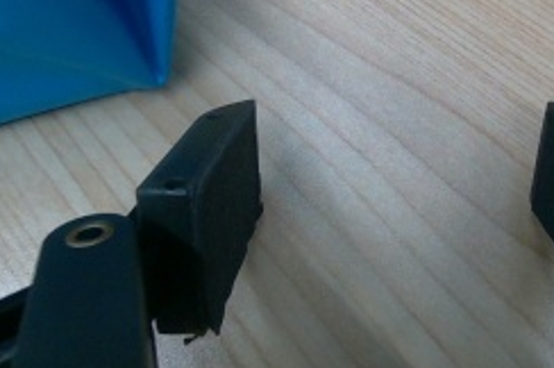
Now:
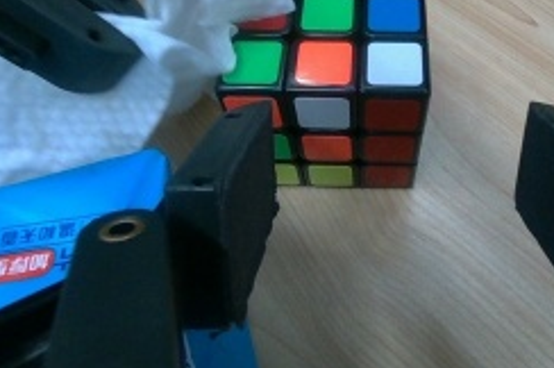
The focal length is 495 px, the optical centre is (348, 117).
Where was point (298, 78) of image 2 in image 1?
out of view
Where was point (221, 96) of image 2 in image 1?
moved
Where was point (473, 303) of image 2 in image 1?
out of view
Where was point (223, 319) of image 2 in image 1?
on the gripper
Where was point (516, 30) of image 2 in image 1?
out of view
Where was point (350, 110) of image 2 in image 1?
out of view
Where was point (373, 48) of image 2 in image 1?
out of view
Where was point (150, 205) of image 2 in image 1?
on the gripper
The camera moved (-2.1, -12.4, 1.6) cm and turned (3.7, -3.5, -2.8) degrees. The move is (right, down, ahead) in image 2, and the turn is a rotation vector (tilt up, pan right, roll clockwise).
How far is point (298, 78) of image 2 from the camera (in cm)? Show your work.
Match in image 1: out of view, so can't triangulate
Depth by eye ~ 12.6 cm
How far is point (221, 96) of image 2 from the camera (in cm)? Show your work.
Match in image 1: it moved, so can't triangulate
Depth by eye ~ 12.8 cm
